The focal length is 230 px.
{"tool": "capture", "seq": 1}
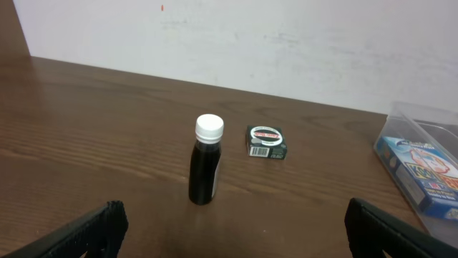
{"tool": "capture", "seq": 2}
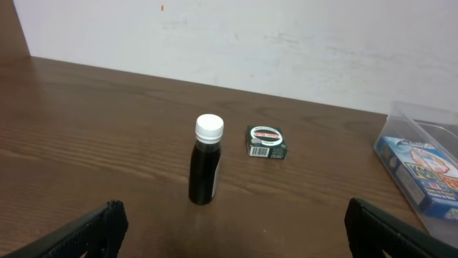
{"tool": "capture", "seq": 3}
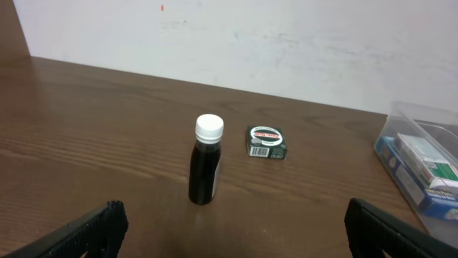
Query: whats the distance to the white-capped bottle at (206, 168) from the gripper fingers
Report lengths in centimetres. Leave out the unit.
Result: 17.0
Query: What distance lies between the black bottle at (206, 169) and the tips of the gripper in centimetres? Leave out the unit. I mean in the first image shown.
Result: 17.1
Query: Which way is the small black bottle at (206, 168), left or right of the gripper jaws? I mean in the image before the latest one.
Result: left
